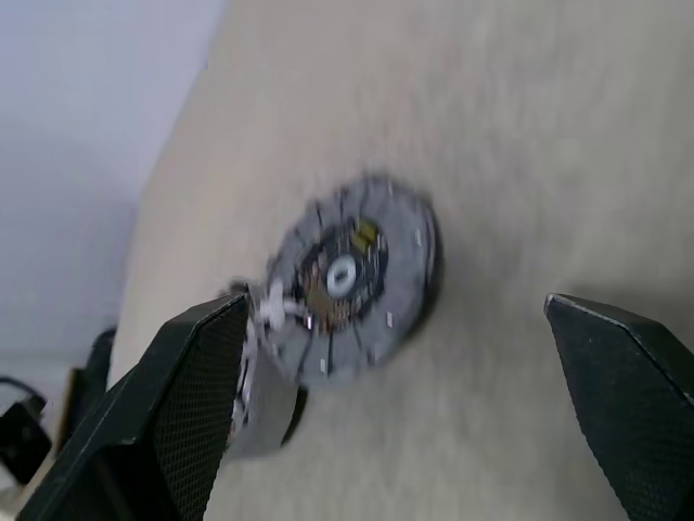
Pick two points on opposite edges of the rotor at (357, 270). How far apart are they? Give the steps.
Real size ≈ 8.5 cm
Opposite edges: (282, 371), (415, 193)
Apparent size = √((415 - 282)² + (371 - 193)²) = 222 px
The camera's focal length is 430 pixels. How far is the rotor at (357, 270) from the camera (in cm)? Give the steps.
Distance = focal length · real size / apparent size = 430 · 8.5 / 222 = 16.5 cm
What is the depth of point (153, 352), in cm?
7.0
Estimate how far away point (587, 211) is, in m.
0.109
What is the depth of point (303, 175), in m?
0.245
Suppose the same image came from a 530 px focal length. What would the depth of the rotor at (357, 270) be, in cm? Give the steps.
Distance = focal length · real size / apparent size = 530 · 8.5 / 222 = 20.3 cm
